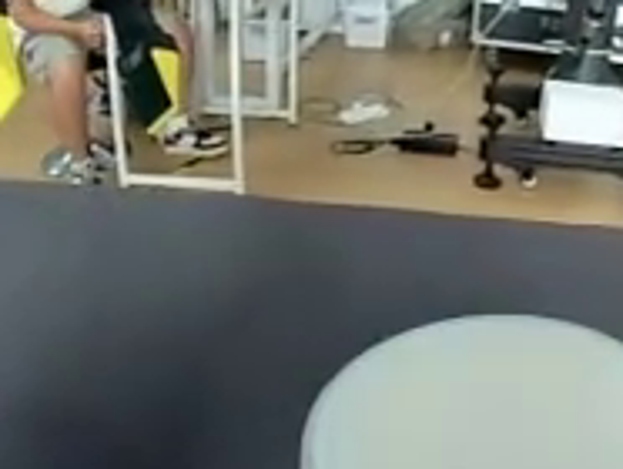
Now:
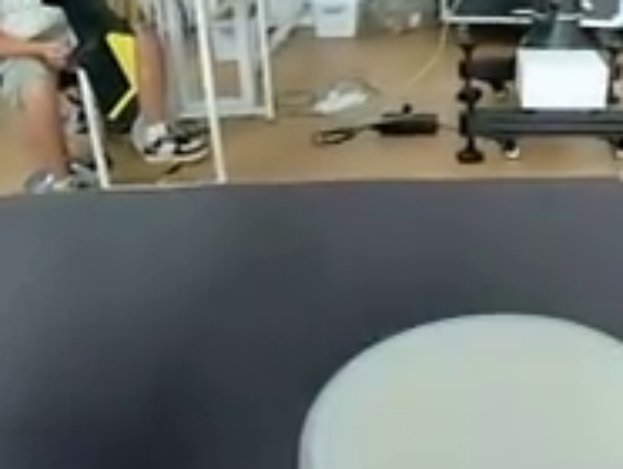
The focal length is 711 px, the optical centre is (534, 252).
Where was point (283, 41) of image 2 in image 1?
[312, 46]
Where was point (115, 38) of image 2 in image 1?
[159, 54]
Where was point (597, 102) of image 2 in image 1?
[618, 139]
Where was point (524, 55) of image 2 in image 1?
[550, 86]
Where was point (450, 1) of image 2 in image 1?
[482, 24]
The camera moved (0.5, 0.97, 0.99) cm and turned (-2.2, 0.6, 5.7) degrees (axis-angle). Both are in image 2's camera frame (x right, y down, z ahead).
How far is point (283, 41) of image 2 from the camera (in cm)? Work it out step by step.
Same point in image 1: (312, 46)
Lens distortion: too large to triangulate
Estimated depth ≈ 363.4 cm
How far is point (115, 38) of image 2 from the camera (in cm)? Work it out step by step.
Same point in image 1: (159, 54)
Lens distortion: too large to triangulate
Estimated depth ≈ 28.3 cm
